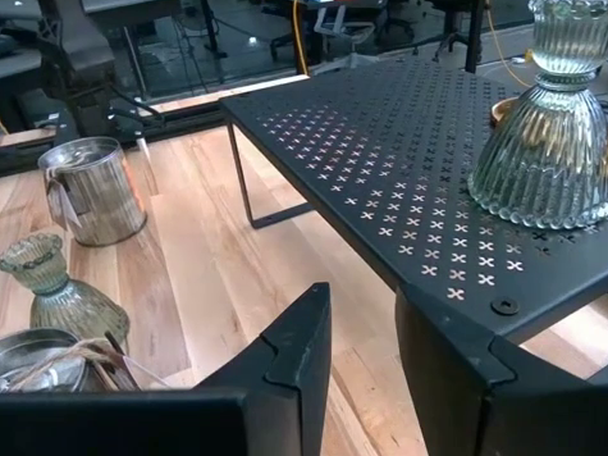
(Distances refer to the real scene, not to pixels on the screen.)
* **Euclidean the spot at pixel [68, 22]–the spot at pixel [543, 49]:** 0.56 meters
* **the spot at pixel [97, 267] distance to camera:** 0.42 meters
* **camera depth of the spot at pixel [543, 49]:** 0.17 meters
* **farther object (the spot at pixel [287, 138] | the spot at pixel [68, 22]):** the spot at pixel [68, 22]
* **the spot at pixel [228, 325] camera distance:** 0.34 meters
